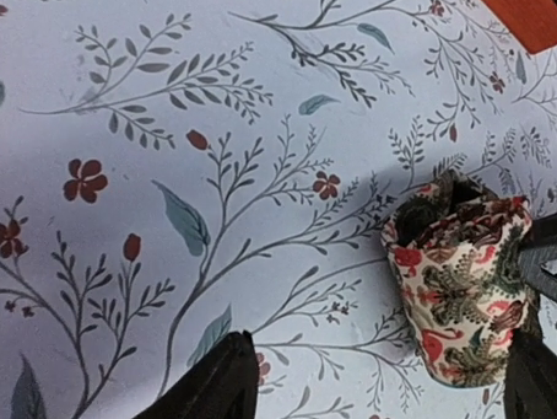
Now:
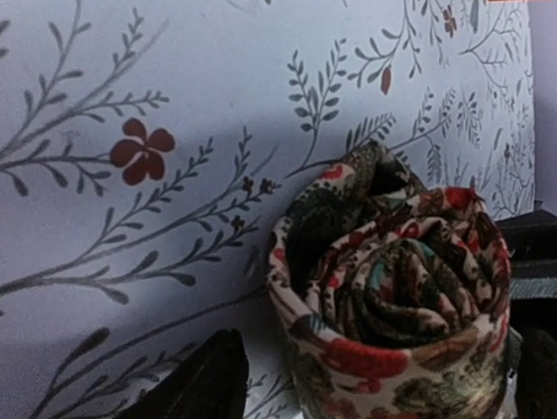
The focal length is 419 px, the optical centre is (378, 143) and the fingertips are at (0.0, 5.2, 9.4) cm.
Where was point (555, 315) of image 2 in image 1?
out of view
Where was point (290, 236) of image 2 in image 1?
[399, 219]
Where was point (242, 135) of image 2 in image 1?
[371, 174]
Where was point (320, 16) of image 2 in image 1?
[401, 106]
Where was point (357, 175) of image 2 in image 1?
[441, 188]
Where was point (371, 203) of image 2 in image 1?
[457, 206]
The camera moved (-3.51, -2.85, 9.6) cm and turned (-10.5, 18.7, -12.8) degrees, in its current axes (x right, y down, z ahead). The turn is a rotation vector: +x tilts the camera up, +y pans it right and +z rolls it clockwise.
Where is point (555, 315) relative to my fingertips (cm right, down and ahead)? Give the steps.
In image 1: out of view, so can't triangulate
Depth by eye ~ 15.4 cm
Right of the camera ~ 7.3 cm
Down from the camera ~ 7.1 cm
Offset = (right, down, depth) - fingertips = (7.3, 7.1, 15.4) - (0.0, 5.2, 9.4) = (7.3, 1.9, 6.0) cm
Between the fingers? no
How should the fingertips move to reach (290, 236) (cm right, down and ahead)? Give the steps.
In image 1: (399, 219)
Lens distortion: small
With the camera's turn undone = (399, 219) rotated by (10.5, -18.7, 12.8) degrees = (251, 130)
Parallax in y = 130 - 236 = -106 px
Pixels from centre = 130 - 143 = -13 px
Depth = (focal length * move down - pixels from centre * move ahead) / parallax = (419 * (-2.85) - (-13) * 9.6) / (-106) = (-1194.15 - (-124.8)) / (-106) = -1069.35 / (-106) = 10.1 cm
Right of the camera = (x - centre x) * depth / focal length = (290 - 378) * 10.1 / 419 = -2.1 cm
Down from the camera = (y - centre y) * depth / focal length = (236 - 143) * 10.1 / 419 = 2.2 cm
Offset = (right, down, depth) - fingertips = (-2.1, 2.2, 10.1) - (0.0, 5.2, 9.4) = (-2.1, -3.0, 0.7) cm
Between the fingers? no
